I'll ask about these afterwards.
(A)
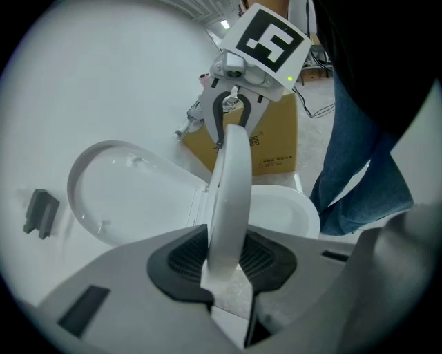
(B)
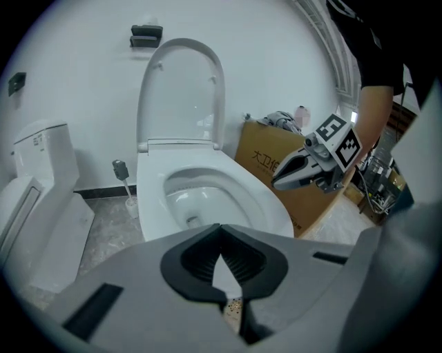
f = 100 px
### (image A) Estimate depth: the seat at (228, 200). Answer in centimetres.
~7.1cm.

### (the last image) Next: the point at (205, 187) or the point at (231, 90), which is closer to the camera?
The point at (205, 187).

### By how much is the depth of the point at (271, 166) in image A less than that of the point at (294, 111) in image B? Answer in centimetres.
24.1cm.

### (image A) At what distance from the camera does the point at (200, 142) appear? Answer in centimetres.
~75.5cm.

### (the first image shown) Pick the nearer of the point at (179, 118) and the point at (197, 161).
The point at (179, 118).

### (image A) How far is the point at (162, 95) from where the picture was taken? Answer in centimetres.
~63.0cm.

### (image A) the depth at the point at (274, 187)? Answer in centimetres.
~41.5cm.

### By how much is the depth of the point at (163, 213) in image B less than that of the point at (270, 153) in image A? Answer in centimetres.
53.8cm.

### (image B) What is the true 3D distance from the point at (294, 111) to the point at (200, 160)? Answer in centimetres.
~144.2cm.

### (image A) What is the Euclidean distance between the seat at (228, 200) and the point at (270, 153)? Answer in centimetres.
~75.2cm.

